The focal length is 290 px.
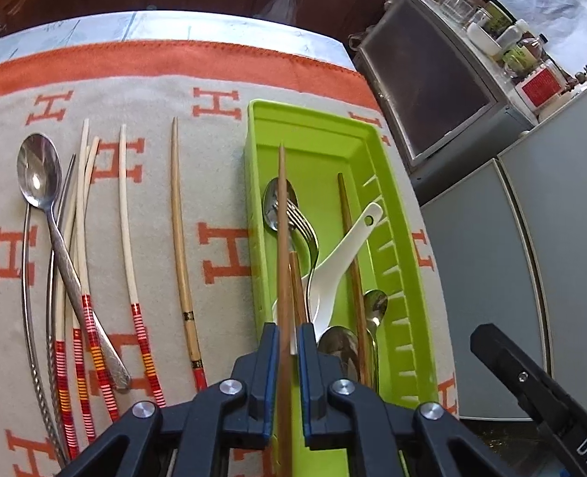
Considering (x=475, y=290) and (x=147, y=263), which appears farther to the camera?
(x=475, y=290)

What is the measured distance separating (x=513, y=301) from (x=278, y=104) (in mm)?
543

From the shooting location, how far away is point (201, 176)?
8.29 inches

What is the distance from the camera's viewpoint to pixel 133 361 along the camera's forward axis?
0.146 meters

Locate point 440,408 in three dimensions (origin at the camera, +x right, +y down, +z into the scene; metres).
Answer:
(0.041, 0.047, 0.062)

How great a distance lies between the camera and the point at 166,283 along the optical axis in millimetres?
173

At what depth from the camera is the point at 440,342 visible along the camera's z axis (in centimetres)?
23.6

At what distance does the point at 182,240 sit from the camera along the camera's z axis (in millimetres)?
185

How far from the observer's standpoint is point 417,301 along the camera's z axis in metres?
0.189

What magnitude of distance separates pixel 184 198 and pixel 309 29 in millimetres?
973

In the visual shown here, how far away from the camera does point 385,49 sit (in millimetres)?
758

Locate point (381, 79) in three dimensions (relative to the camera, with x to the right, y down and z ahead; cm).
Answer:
(27.9, -50.9, 78.6)

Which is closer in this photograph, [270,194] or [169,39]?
[270,194]

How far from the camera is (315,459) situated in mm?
158

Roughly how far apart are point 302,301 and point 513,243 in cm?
50.2

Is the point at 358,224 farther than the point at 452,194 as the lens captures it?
No

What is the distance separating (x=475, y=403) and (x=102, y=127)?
782 mm
